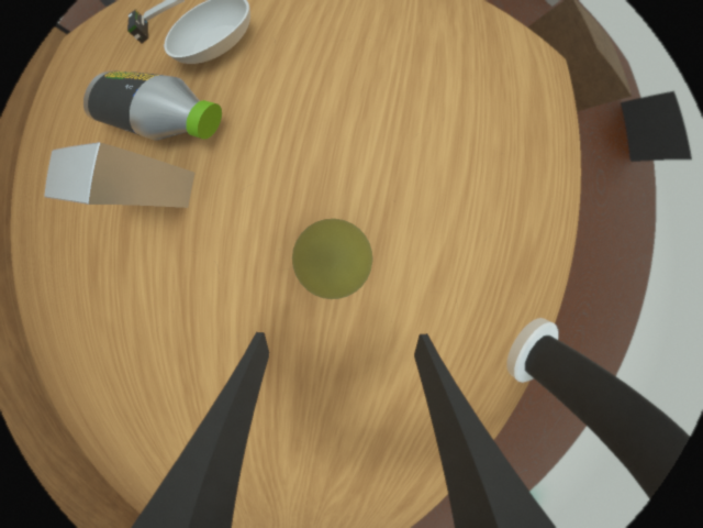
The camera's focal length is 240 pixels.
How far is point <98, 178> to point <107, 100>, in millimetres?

135 millimetres.

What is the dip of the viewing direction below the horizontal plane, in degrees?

78°.

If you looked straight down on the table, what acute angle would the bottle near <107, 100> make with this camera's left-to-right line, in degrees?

26°.

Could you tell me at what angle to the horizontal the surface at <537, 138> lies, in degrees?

0°.

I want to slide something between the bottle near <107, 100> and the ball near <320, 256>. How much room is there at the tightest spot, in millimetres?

111 millimetres.

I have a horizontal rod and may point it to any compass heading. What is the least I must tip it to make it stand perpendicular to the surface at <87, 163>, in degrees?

89°.

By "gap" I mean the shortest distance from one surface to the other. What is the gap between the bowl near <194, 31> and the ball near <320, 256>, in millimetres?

188 millimetres.

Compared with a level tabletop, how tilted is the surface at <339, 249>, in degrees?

22°.

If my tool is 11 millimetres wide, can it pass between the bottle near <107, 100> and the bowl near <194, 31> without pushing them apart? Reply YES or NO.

YES.

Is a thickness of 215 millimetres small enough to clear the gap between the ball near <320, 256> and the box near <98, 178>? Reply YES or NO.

NO.

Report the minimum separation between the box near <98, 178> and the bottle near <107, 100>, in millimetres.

23 millimetres.

